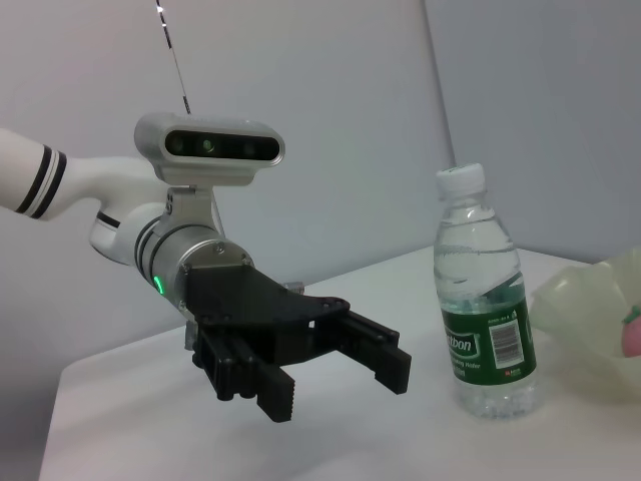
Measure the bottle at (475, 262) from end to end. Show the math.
True size ≈ 17.7 cm
Opposite edges: (457, 167), (505, 418)
Size in the image = √((505 - 457)² + (418 - 167)²) = 256 px
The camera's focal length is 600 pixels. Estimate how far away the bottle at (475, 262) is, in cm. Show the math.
Depth = focal length × true size / size in the image = 600 × 17.7 / 256 = 41.5 cm
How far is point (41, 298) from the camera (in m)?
0.745
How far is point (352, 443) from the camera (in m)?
0.439
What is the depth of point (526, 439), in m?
0.399
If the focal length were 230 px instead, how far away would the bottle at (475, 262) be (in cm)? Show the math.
Depth = focal length × true size / size in the image = 230 × 17.7 / 256 = 15.9 cm
